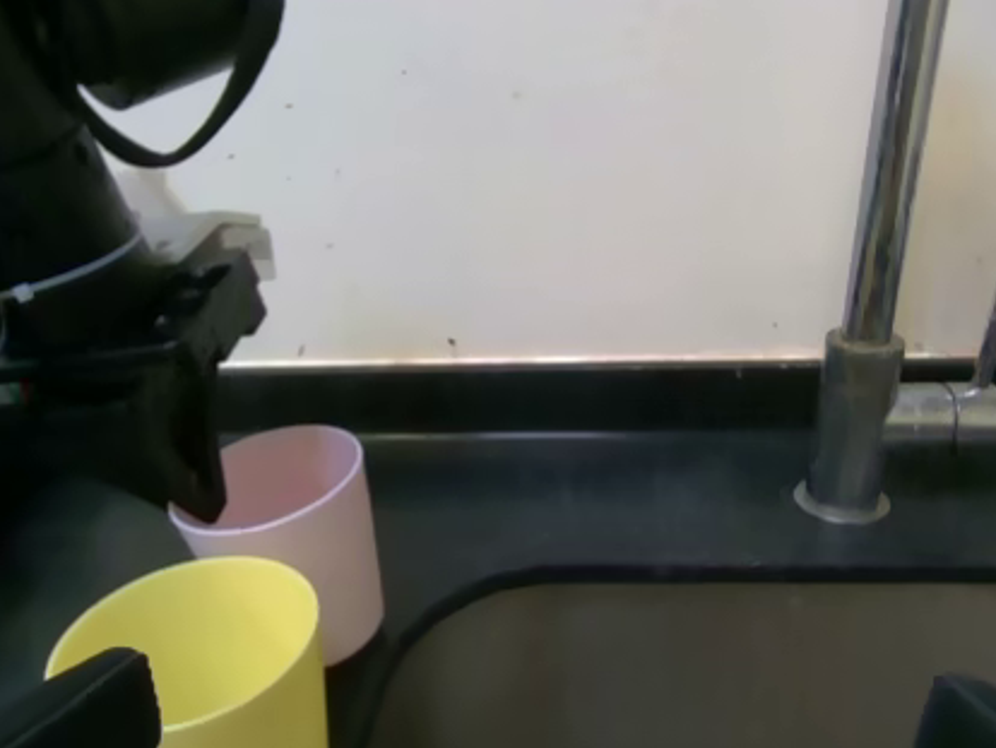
Imagine the robot picked up the yellow cup at (220, 616) and placed it at the faucet. Would it have moved the object closer to the camera or farther from the camera? Answer: farther
in the image, relative to the pink cup at (294, 520), is the faucet left or right? Answer: right
In terms of horizontal position, does the yellow cup at (220, 616) sit left of the gripper? Answer: yes
The yellow cup at (220, 616) doesn't move. Which direction in the frame, up or down, does the faucet have to travel to reach it? Answer: down
